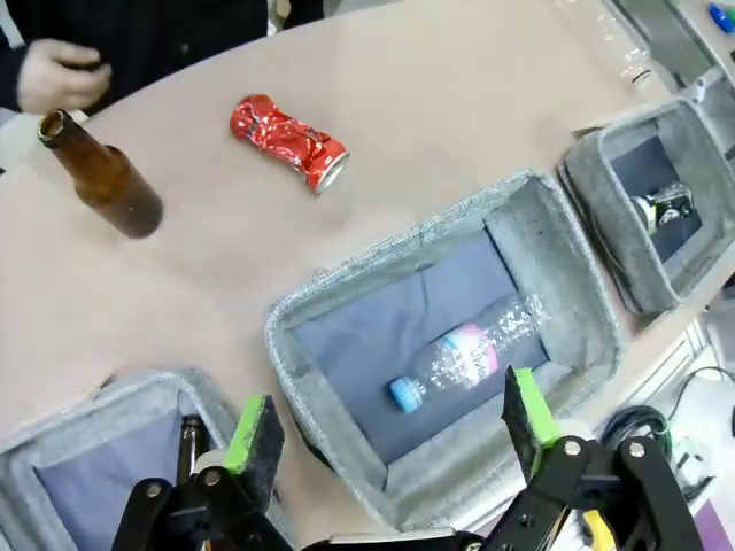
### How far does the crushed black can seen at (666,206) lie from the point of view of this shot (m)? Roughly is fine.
0.45m

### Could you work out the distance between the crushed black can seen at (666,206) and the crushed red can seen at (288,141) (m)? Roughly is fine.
0.48m

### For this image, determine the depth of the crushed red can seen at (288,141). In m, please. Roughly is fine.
0.39m

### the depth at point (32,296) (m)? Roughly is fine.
0.35m

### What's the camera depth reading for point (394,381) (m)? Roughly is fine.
0.37m

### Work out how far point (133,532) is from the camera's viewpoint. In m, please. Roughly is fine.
0.08m

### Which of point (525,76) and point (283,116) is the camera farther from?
point (525,76)

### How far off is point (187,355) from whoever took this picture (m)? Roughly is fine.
0.37m

